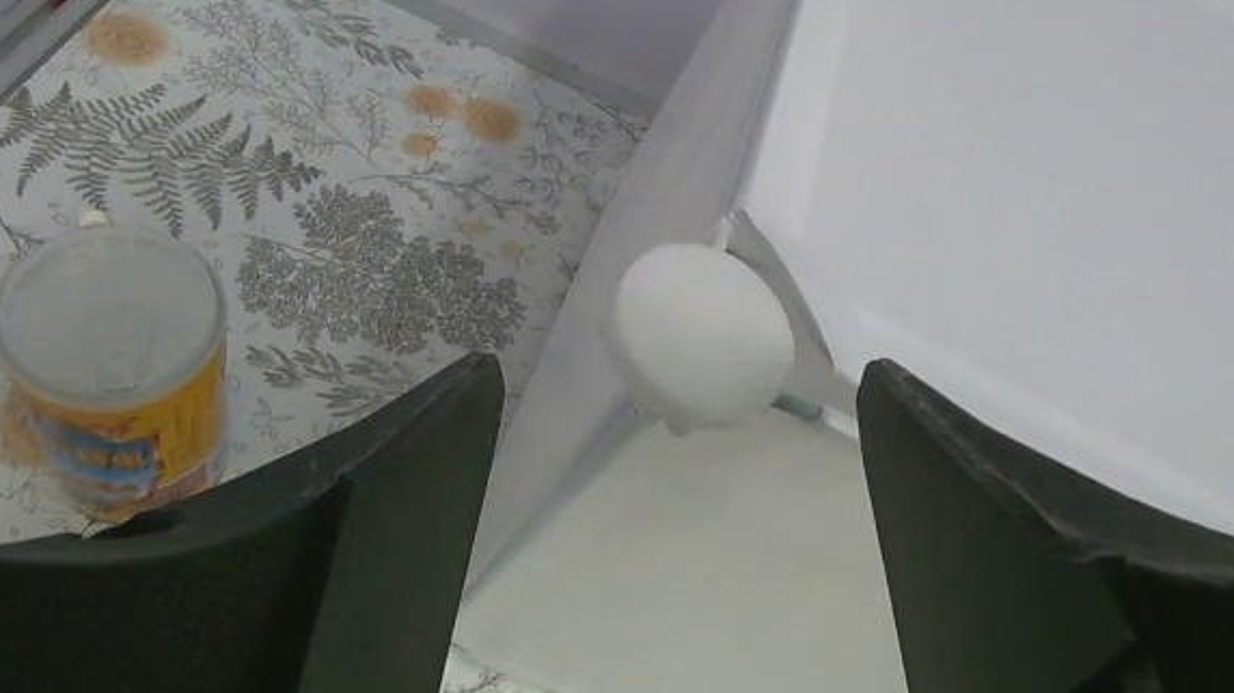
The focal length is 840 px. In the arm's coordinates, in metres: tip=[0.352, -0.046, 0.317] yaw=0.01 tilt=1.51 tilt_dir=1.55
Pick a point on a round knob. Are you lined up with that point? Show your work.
Round knob: at (697, 337)
Where the gripper would land, going straight down: (670, 377)
Gap right in the picture ≈ 0.003 m
Gap up in the picture ≈ 0.006 m
Picture right, in the arm's axes = (cos(yaw), sin(yaw)) = (cos(0.01), sin(0.01)) = (1.000, 0.010)
Picture up, in the arm's axes = (-sin(yaw), cos(yaw)) = (-0.010, 1.000)
Move = gap right · picture right + gap up · picture up = 0.003 · (1.000, 0.010) + 0.006 · (-0.010, 1.000) = (0.003, 0.006) m
Goal = tip + move = (0.352, -0.046) + (0.003, 0.006) = (0.355, -0.040) m
Length of the move = √(0.003² + 0.006²) = 0.007 m
Lined up (within 0.02 m)? 0.007 < 0.02, so yes
